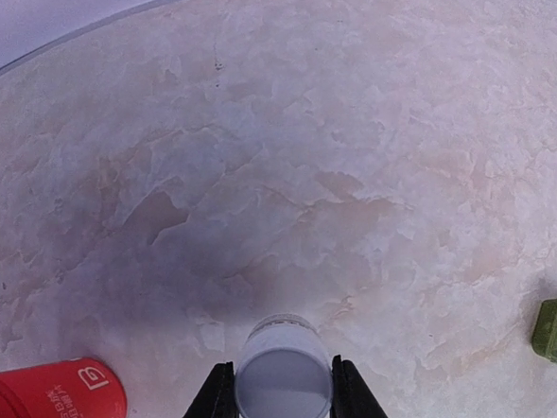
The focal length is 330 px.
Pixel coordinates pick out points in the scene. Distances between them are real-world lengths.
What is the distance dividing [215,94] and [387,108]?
0.382 feet

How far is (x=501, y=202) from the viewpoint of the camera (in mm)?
189

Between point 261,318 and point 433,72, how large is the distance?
0.686 ft

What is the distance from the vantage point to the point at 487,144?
0.201 metres

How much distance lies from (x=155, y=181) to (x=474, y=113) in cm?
22.6

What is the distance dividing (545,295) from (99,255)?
29.5 centimetres

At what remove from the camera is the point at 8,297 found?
0.593 feet

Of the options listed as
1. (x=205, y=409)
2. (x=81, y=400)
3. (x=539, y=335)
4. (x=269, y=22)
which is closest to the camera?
(x=205, y=409)

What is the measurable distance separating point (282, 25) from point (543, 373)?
318mm

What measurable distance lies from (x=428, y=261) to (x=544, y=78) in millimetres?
217

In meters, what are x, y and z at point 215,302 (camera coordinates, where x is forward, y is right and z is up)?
(0.179, -0.035, -0.052)

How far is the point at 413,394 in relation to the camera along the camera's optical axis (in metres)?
0.160

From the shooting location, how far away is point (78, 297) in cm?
18.1

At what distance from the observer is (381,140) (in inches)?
7.99

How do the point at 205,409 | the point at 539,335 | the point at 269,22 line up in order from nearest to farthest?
the point at 205,409 < the point at 539,335 < the point at 269,22

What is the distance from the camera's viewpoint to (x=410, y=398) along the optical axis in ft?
0.524

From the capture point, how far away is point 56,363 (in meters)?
0.137

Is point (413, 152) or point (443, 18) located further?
point (443, 18)

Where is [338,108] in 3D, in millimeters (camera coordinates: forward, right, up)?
(210, 39, 66)

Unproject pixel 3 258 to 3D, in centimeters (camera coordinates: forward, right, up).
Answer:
(18.9, -20.6, -3.7)

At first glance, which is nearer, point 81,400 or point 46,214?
point 81,400

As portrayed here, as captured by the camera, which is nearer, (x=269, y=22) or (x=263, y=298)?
(x=263, y=298)

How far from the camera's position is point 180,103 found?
21.5cm
